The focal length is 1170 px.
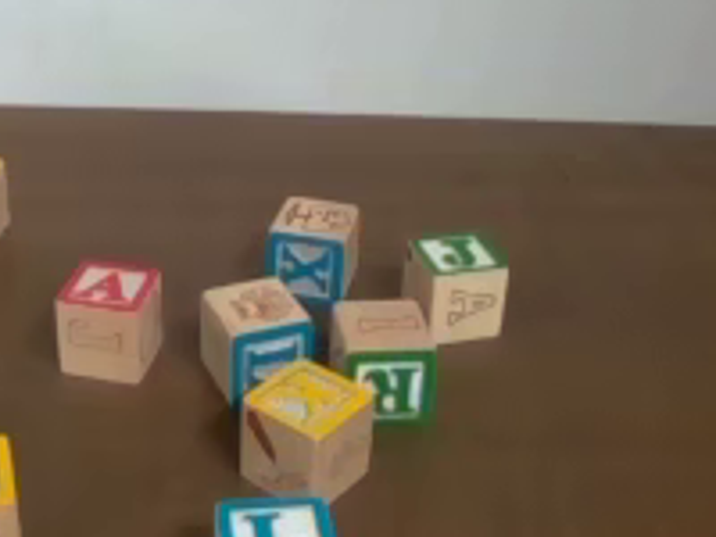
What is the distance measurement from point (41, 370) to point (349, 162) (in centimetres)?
22.5

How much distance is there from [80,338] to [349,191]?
19.3 cm

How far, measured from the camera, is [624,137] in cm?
64.7

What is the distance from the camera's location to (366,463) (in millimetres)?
378

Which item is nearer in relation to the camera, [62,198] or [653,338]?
[653,338]

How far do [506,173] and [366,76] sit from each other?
4.02 inches

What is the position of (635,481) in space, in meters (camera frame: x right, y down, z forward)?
(0.089, 0.069, 0.389)

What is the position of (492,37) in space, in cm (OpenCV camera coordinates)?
(7.1, -12.5, 63.5)

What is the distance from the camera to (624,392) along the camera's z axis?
0.432 meters

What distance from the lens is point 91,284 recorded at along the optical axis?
41.4 cm

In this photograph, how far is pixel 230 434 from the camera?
392mm

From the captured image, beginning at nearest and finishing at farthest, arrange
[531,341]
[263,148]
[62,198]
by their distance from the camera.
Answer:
[531,341], [62,198], [263,148]

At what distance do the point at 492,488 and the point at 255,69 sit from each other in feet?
1.076

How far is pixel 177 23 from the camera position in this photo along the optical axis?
618 mm

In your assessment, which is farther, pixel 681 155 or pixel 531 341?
pixel 681 155

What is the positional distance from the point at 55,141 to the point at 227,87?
0.102m

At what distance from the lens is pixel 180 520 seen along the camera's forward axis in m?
0.353

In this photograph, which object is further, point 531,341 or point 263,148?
point 263,148

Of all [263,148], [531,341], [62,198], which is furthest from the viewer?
[263,148]

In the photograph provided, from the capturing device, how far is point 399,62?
639 millimetres

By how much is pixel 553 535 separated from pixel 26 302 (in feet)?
0.737

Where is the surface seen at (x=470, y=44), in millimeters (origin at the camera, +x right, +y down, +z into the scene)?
(59, -121, 637)

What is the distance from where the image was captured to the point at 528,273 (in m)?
0.505
